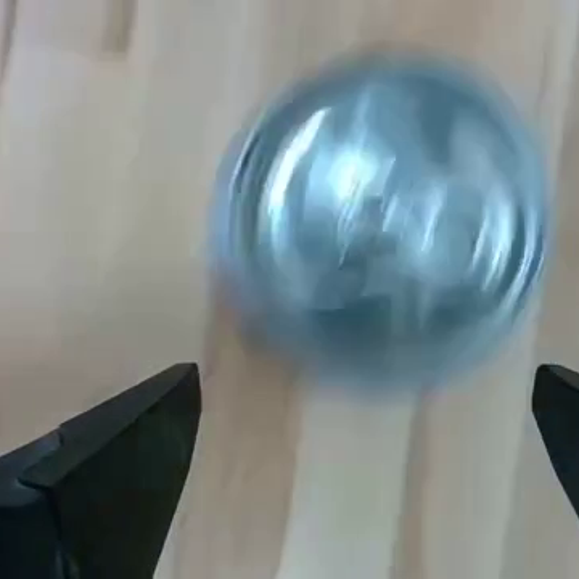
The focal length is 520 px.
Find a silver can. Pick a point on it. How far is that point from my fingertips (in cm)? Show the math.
Where the fingertips would meet: pixel (371, 385), depth ≈ 11.0 cm
Silver can: pixel (380, 211), depth ≈ 20.5 cm
Ahead = object depth − fingertip depth = 20.5 − 11.0 = 9.5 cm
Right of the fingertips ≈ 1.3 cm
Down from the fingertips ≈ -5.2 cm
Total distance = √(ahead² + right² + down²) = √(9.5² + 1.3² + (-5.2)²) = 10.9 cm
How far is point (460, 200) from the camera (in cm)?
20.8
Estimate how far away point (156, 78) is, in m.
0.20
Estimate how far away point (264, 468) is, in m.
0.21
